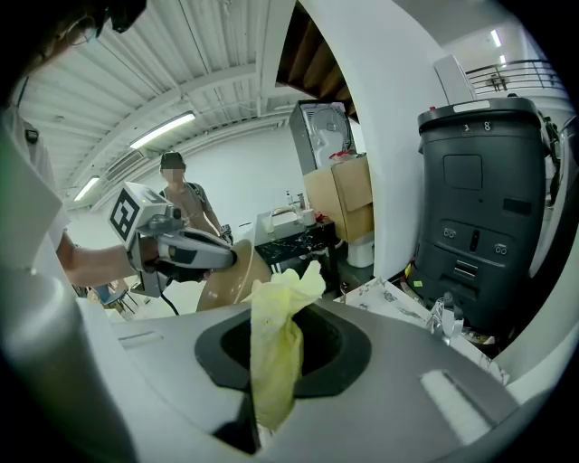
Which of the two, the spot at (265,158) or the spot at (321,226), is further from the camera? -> the spot at (265,158)
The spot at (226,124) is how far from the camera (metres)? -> approximately 2.57 meters
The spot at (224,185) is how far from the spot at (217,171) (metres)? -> approximately 0.40 meters
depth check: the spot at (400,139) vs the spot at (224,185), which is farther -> the spot at (224,185)
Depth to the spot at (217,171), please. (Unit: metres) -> approximately 2.94 meters
